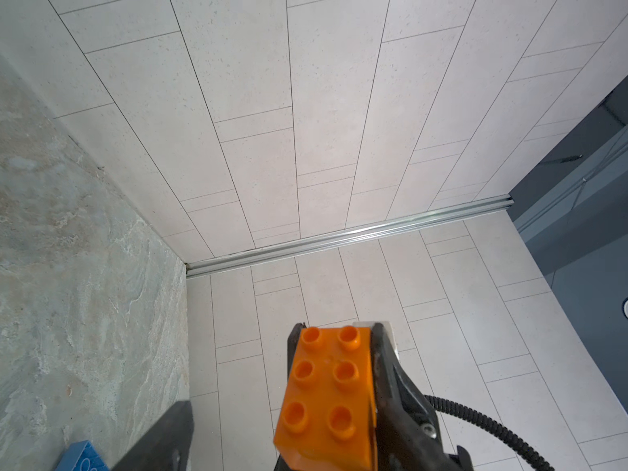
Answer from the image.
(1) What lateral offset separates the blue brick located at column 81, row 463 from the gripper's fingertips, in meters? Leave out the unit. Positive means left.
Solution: 0.201
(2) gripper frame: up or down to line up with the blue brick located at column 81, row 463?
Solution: down
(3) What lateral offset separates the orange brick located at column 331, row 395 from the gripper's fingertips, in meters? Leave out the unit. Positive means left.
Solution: -0.014
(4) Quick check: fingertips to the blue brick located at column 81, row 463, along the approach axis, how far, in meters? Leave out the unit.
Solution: 0.089
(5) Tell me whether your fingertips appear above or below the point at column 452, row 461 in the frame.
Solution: above
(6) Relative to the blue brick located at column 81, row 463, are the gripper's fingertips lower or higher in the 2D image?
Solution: higher
